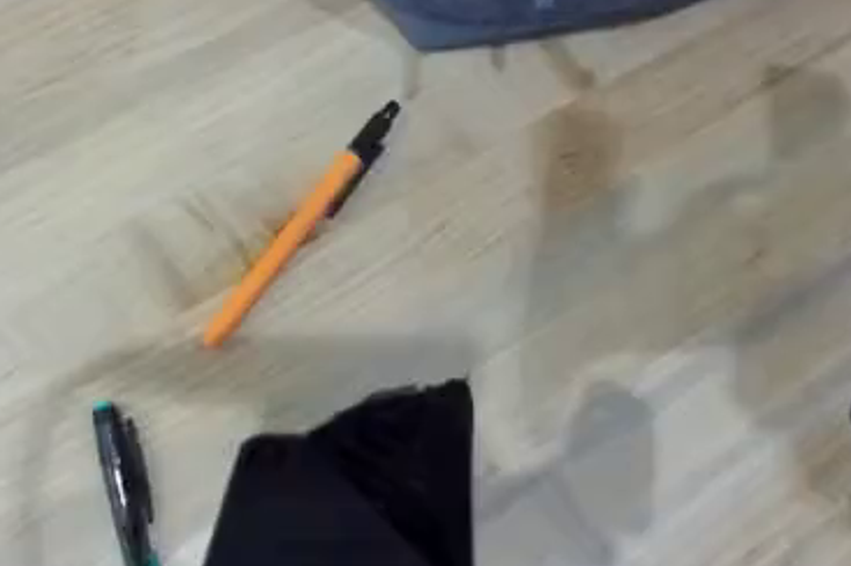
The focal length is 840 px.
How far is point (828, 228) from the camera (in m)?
0.465
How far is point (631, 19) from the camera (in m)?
0.450
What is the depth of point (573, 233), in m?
0.432
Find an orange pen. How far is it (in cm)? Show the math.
Pixel: (297, 228)
Edges: (204, 340), (399, 110)
Size in the image = sqrt((399 - 204)^2 + (340 - 110)^2) = 302 px
Real size: about 14.4 cm
Distance = focal length * real size / size in the image = 840 * 14.4 / 302 = 40.1 cm
